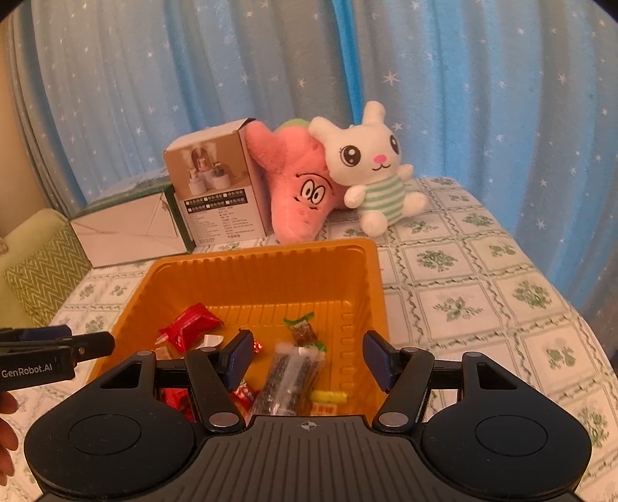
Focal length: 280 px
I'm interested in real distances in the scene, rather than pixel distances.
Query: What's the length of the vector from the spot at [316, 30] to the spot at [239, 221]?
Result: 401 mm
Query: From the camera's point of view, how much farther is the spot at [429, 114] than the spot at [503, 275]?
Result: 187 mm
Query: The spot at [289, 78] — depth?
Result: 520 mm
